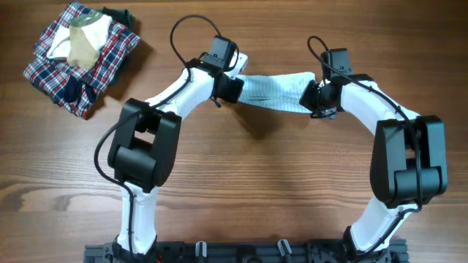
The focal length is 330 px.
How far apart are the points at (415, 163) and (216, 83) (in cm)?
39.8
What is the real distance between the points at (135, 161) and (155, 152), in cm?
3.7
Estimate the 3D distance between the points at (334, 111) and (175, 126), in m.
0.500
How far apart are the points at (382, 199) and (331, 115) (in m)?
0.383
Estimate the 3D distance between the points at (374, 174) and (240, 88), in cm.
42.8
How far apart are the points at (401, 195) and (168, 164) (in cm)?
36.0
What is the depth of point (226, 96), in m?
0.868
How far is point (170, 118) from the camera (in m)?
0.514
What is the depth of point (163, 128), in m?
0.512
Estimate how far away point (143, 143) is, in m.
0.545
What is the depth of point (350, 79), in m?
0.677
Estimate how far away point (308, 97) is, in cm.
85.6
